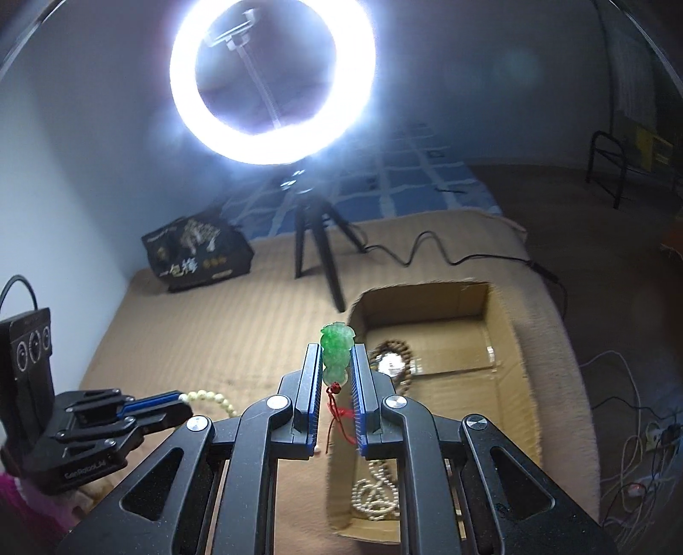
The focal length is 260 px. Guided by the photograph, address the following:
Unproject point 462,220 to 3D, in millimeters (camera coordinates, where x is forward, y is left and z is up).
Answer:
(458, -244, 122)

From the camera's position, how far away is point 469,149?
4.307ft

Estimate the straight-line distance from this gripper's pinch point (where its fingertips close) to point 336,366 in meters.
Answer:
0.010

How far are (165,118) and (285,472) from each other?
3.780 feet

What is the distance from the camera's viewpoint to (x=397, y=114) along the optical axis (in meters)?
1.263

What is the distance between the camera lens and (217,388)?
1.072 feet

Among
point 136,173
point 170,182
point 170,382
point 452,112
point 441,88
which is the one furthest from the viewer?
point 452,112

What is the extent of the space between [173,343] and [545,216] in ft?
4.595

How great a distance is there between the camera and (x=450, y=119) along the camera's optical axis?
1210mm

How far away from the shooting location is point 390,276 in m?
0.403

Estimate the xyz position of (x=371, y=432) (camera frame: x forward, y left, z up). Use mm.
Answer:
(69, -10, -45)

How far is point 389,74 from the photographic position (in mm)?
1083

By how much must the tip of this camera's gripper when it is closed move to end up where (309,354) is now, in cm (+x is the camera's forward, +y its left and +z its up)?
(-2.1, 1.2, 0.6)

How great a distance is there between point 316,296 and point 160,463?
0.370 meters

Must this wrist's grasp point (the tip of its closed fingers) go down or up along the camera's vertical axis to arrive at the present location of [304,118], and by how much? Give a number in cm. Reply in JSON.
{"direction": "up", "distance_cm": 21.9}

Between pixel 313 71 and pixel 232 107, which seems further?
pixel 232 107

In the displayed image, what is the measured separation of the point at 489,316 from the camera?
0.269 metres

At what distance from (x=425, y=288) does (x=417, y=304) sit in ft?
0.081

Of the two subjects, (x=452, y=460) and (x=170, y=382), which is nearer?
(x=452, y=460)

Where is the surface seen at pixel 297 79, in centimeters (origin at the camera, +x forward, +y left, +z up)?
(21.3, 4.1, 21.6)

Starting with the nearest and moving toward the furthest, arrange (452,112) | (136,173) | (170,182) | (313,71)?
1. (313,71)
2. (136,173)
3. (170,182)
4. (452,112)

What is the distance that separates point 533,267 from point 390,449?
41.1 centimetres

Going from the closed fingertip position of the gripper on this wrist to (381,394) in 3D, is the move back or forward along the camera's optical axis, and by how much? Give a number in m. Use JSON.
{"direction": "back", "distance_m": 0.046}

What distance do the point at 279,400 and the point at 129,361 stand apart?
0.540 m

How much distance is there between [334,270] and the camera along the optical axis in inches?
14.59

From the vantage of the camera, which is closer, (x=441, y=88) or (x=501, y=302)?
(x=501, y=302)

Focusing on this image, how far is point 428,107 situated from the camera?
1.191 meters
